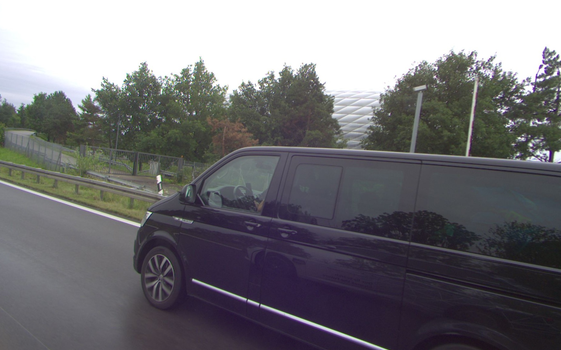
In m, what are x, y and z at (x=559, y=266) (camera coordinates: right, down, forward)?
(1.64, 0.52, 1.84)

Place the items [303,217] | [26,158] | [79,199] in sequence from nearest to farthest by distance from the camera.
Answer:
[303,217] < [79,199] < [26,158]

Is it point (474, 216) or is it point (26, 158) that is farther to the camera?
point (26, 158)

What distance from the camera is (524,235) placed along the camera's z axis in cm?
195

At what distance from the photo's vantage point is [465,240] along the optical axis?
198 centimetres

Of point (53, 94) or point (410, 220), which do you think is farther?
point (53, 94)

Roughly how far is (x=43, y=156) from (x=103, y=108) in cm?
1706

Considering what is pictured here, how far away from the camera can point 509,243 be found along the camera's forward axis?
6.54 ft

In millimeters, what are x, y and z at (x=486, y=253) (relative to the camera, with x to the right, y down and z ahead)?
(1275, 466, 1944)

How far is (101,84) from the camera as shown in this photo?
4428cm

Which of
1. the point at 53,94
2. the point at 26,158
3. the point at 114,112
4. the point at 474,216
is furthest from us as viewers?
the point at 53,94

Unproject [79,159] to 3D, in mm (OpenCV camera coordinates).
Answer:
(-11412, -812, 18284)

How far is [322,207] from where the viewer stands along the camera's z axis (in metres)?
3.00

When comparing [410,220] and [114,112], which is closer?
[410,220]

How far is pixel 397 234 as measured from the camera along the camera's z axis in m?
2.26

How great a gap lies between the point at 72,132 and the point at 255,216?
7385cm

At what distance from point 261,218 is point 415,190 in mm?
1309

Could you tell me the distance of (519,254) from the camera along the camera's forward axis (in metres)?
1.94

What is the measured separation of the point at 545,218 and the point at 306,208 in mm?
2548

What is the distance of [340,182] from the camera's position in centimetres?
260

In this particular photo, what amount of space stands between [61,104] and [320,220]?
7253cm

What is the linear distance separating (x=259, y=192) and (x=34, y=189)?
14.7m

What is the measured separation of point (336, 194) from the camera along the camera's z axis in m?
2.54
